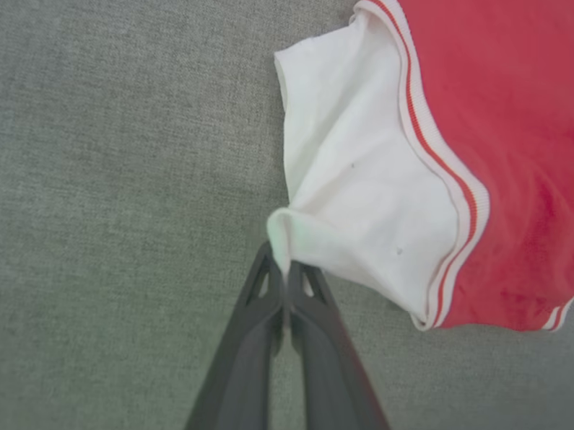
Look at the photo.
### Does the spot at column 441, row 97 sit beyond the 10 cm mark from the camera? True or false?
True

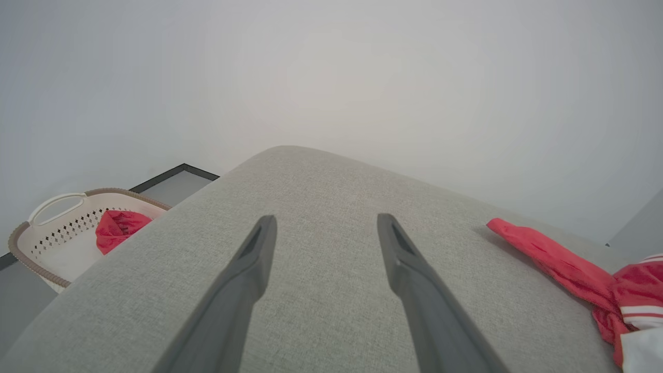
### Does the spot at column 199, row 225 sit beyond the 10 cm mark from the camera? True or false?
True

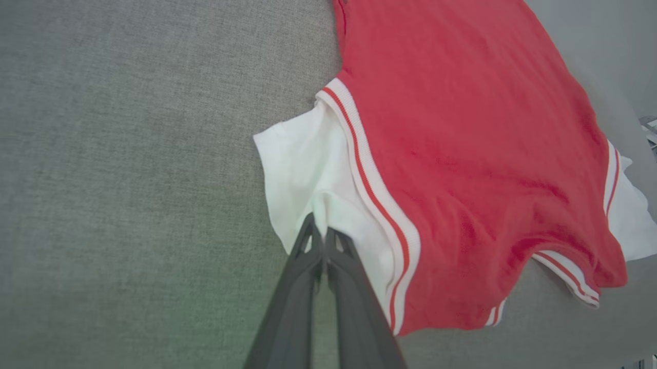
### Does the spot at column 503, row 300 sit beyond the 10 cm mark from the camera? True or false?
True

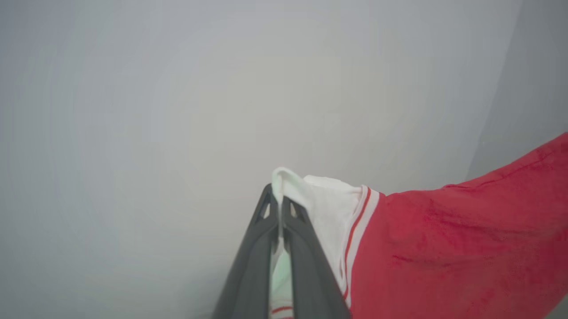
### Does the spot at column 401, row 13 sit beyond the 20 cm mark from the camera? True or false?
True

